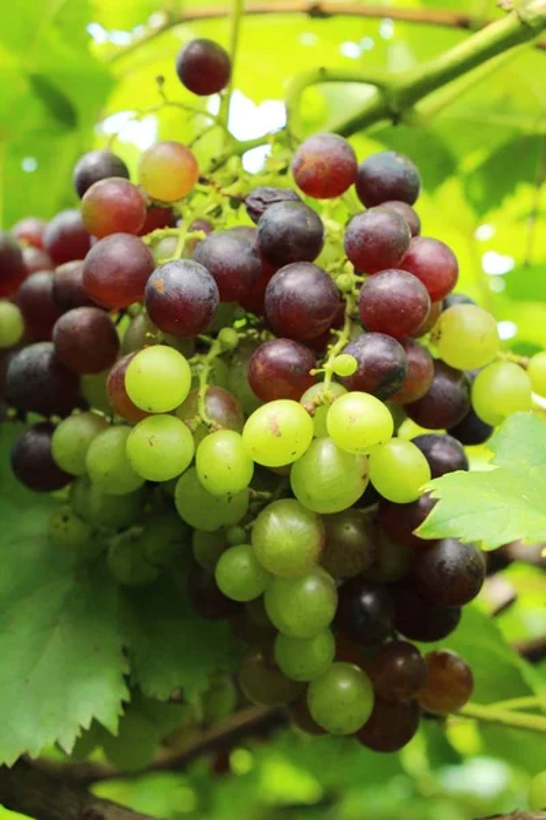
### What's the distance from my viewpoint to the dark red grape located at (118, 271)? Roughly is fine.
It's roughly 0.36 m from the lens.

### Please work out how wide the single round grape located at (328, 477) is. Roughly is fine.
Best guess: 0.02 m.

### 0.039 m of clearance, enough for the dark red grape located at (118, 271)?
yes

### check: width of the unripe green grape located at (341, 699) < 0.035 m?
yes

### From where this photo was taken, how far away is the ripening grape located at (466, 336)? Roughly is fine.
I'd say 0.37 m.

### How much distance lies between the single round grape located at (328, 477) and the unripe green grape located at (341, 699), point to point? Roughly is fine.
Around 0.06 m.

